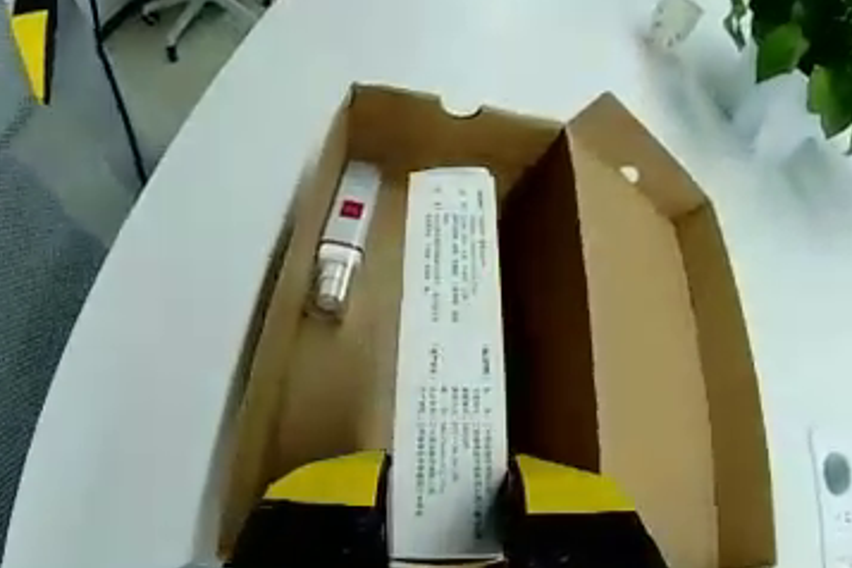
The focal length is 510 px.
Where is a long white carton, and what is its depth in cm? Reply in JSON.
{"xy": [449, 406], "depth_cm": 11.4}
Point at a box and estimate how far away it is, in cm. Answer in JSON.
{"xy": [628, 366], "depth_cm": 24.9}
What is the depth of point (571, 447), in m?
0.221
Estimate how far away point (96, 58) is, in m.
0.299
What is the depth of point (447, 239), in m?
0.144
